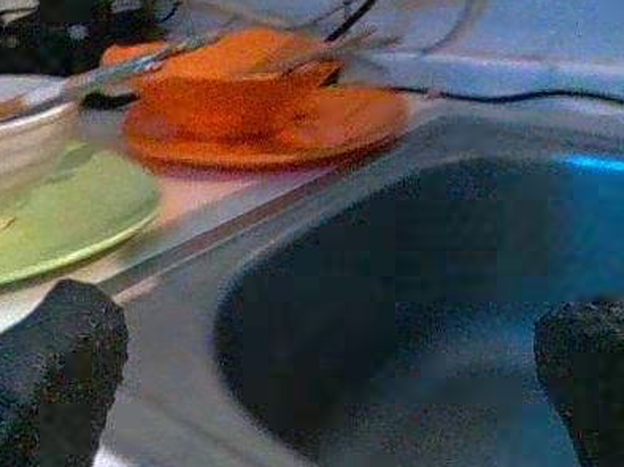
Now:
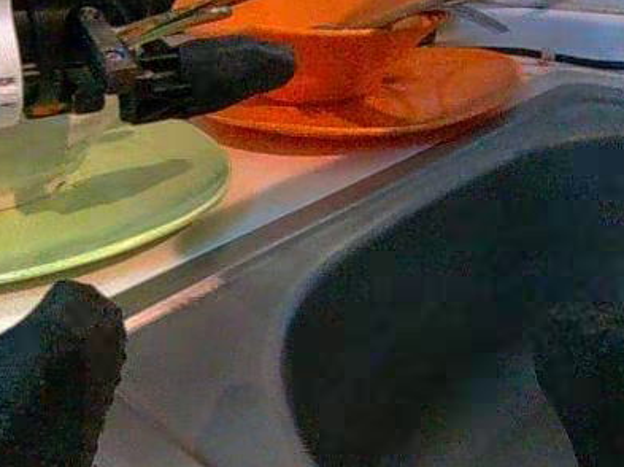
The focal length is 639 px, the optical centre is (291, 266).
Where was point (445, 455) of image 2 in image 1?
[362, 435]
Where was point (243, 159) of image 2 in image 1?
[173, 186]
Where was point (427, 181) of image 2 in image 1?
[330, 198]
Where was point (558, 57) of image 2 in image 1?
[441, 93]
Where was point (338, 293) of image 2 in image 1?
[258, 289]
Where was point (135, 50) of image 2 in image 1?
[78, 99]
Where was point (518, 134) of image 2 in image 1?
[406, 158]
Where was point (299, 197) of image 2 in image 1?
[222, 215]
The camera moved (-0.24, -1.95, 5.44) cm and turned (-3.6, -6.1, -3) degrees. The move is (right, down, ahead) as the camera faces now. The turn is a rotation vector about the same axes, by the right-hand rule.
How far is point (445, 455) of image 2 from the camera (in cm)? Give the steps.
Same point in image 1: (362, 435)
Lens distortion: small
With the camera's turn undone = (362, 435) rotated by (3.6, 6.1, 3) degrees = (422, 400)
Disparity in y = 400 - 455 = -55 px
Pixels from centre = 400 - 266 = 134 px
Depth = (focal length · move down - pixels from centre · move ahead) / disparity = (639 · (-1.95) - 134 · 5.44) / (-55) = (-1246.05 - 728.96) / (-55) = -1975.01 / (-55) = 35.9 cm
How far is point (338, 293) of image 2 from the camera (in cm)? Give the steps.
Same point in image 1: (258, 289)
Lens distortion: small
With the camera's turn undone = (258, 289) rotated by (3.6, 6.1, 3) degrees = (326, 249)
Disparity in y = 249 - 293 = -44 px
Pixels from centre = 249 - 266 = -17 px
Depth = (focal length · move down - pixels from centre · move ahead) / disparity = (639 · (-1.95) - (-17) · 5.44) / (-44) = (-1246.05 - (-92.48)) / (-44) = -1153.57 / (-44) = 26.2 cm
